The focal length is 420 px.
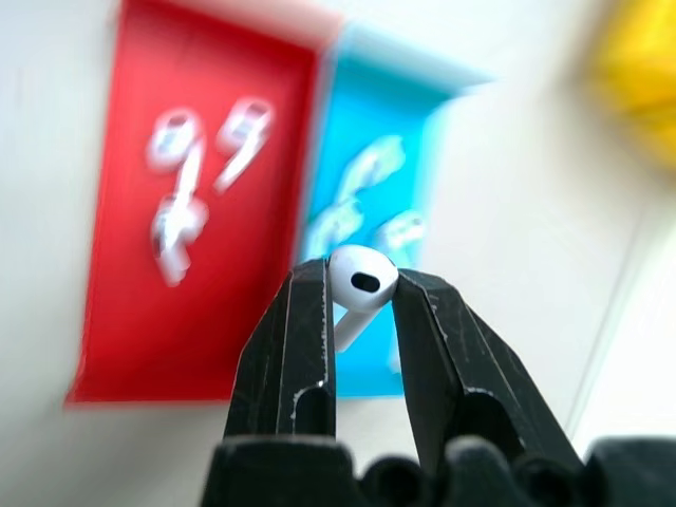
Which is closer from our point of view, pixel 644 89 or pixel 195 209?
pixel 195 209

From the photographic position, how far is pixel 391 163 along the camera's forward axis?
0.21m

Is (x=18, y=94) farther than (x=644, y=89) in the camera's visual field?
No

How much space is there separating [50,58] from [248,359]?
0.16m

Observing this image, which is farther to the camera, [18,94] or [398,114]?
[398,114]

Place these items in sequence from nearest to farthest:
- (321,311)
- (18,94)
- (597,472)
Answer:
(597,472)
(321,311)
(18,94)

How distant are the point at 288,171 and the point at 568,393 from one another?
254 millimetres

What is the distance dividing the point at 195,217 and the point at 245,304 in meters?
0.04

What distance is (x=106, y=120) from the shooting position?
16.6 centimetres

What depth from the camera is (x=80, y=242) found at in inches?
6.56

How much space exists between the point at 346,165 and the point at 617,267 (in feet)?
0.75

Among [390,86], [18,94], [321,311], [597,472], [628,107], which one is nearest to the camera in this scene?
[597,472]

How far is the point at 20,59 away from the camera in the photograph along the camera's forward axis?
153mm

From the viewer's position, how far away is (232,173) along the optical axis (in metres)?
0.18

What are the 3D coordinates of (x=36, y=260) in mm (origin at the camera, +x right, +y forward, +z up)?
(-115, 161, -3)

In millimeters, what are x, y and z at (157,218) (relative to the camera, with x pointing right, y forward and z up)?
(-72, 172, 14)

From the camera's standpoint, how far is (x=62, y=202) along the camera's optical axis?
0.16 metres

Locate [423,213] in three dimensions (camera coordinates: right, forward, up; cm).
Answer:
(4.9, 22.5, 2.1)

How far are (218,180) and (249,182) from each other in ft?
0.04

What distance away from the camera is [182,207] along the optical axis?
0.17 metres

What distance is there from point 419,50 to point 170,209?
148 millimetres

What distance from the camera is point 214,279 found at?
185mm

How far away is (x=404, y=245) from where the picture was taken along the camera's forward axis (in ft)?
0.71
